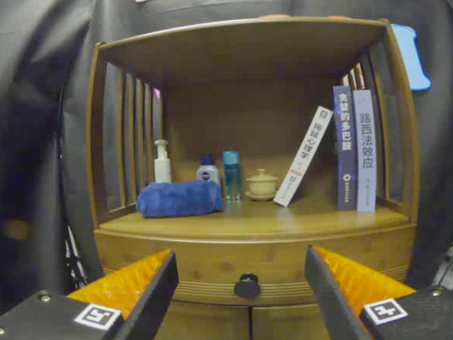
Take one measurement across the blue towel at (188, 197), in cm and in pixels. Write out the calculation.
Actual size ≈ 16.6 cm
Endpoints: (136, 201), (221, 196)
Size in pixels = √((221 − 136)² + (201 − 196)²) = 85 px
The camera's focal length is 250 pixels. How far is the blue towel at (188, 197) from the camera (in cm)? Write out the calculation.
Depth = focal length × actual size ÷ size in pixels = 250 × 16.6 ÷ 85 = 48.8 cm
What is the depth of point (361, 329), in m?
0.058
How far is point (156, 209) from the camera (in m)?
0.442
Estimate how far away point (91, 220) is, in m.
0.687
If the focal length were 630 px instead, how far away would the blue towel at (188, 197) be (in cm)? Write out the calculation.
Depth = focal length × actual size ÷ size in pixels = 630 × 16.6 ÷ 85 = 123.0 cm
